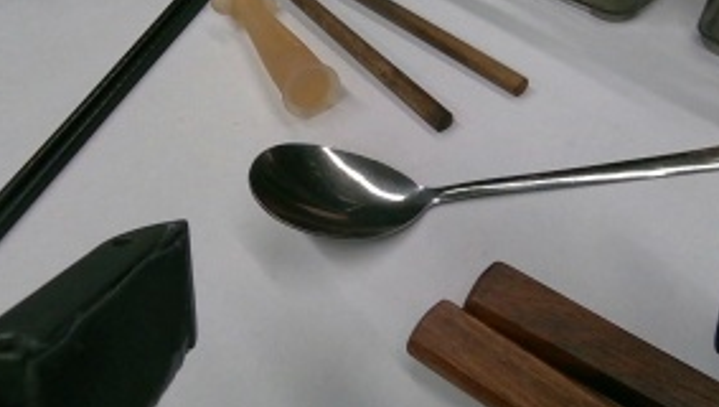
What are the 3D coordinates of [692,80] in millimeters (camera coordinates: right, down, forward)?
(113, -42, 178)

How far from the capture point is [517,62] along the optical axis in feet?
0.648

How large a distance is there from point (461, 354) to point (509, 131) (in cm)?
8.3

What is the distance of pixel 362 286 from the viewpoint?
0.151 meters

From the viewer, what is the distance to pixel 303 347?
0.143 m

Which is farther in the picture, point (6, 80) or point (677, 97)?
point (6, 80)

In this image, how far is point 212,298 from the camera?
0.157m

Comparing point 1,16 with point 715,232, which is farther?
point 1,16

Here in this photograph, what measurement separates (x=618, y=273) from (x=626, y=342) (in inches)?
1.01

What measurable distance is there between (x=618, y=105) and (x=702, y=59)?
0.039 meters

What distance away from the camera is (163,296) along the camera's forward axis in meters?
0.075

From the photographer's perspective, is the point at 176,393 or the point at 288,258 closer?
the point at 176,393

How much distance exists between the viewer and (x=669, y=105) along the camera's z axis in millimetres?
173

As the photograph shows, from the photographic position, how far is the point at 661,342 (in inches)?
4.99

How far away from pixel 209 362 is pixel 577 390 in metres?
0.090

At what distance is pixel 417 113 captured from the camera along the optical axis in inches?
7.41

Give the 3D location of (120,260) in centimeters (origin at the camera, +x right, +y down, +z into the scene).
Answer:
(-3.0, 0.7, 7.2)

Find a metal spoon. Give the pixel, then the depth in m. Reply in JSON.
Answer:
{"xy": [331, 192], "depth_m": 0.155}
